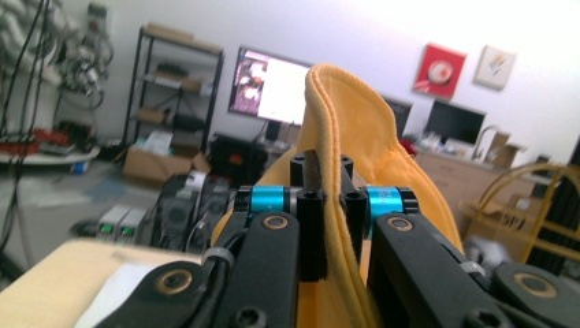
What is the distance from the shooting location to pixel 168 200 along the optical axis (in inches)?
54.57

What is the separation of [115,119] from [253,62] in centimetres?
184.4

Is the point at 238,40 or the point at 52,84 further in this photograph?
the point at 238,40

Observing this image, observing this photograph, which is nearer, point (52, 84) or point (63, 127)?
point (52, 84)

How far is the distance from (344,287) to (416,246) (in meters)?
0.022

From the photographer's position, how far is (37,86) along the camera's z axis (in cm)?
202.6

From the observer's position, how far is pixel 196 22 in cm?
283.9

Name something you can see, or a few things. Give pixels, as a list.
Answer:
- orange brim (354, 137)

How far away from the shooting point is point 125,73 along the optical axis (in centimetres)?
272.7

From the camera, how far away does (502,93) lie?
345.1cm

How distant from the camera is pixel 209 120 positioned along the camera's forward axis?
9.189ft

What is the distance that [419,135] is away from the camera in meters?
3.160

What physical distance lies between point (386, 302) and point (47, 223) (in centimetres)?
198.6

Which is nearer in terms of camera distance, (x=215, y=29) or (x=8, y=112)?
(x=8, y=112)

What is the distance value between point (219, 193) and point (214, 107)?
1461 millimetres

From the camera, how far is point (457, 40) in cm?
326.4

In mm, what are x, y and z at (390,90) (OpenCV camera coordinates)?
(1098, -800, 3249)

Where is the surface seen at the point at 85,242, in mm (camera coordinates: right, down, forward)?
(-296, 114, 426)
